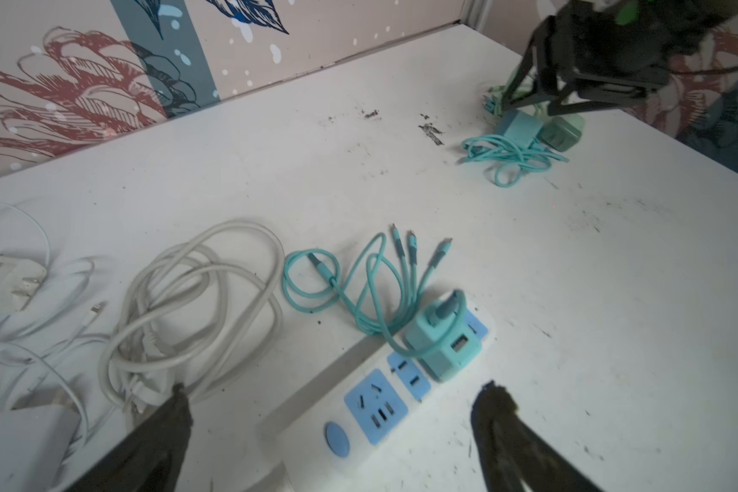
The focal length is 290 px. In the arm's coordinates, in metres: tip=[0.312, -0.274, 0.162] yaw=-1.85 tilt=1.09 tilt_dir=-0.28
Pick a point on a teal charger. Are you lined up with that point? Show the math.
Teal charger: at (439, 340)
Going straight down, the gripper lands at: (325, 434)
Offset right in the picture ≈ 0.072 m
Offset up in the picture ≈ 0.044 m
Picture right, in the arm's axes = (cos(yaw), sin(yaw)) = (cos(-1.85), sin(-1.85)) = (-0.276, -0.961)
Picture up, in the arm's axes = (-sin(yaw), cos(yaw)) = (0.961, -0.276)
Move = offset right × picture right + offset up × picture up = 0.072 × (-0.276, -0.961) + 0.044 × (0.961, -0.276) = (0.022, -0.081) m
Target = tip + move = (0.312, -0.274) + (0.022, -0.081) = (0.334, -0.355) m
Length of the move = √(0.022² + (-0.081)²) = 0.084 m
Lined up (within 0.02 m)? 0.084 ≥ 0.02, so no
